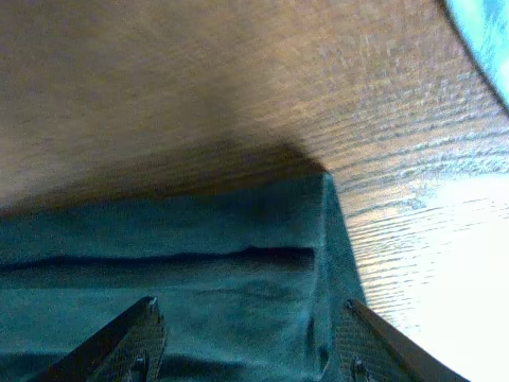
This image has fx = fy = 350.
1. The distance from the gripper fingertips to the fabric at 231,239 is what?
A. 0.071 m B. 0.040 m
B.
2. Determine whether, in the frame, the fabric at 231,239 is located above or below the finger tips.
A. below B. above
B.
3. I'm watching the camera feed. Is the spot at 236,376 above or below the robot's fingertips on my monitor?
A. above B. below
B.
